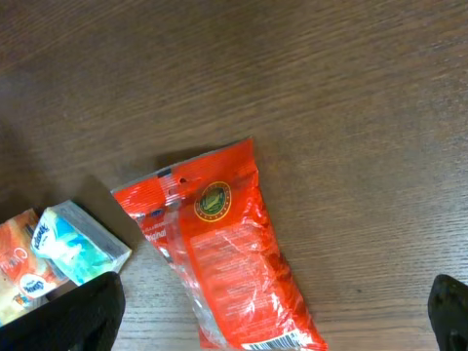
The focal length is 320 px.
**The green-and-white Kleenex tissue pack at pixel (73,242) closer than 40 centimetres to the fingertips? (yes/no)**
Yes

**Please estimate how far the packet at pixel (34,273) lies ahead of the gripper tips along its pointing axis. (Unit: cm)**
14.7 centimetres

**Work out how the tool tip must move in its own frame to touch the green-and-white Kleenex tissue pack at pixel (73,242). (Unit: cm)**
Left: 16.7 centimetres / down: 8.7 centimetres / forward: 13.9 centimetres

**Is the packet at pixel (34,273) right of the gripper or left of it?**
Left

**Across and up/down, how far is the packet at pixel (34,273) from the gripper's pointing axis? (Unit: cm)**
Left: 21.9 centimetres / down: 12.8 centimetres

